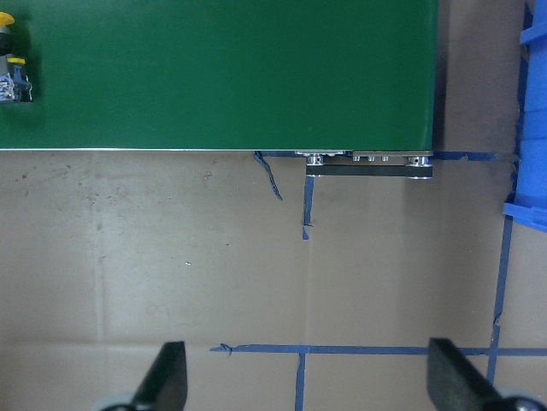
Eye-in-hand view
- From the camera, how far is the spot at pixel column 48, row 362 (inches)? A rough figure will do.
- 19 in.
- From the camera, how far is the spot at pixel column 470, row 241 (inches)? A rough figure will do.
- 19 in.
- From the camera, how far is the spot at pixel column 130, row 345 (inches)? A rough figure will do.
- 19 in.
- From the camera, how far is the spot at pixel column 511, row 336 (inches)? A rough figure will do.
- 19 in.
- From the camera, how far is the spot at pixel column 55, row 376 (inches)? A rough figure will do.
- 19 in.
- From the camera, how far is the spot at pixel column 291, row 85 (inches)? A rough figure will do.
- 15 in.
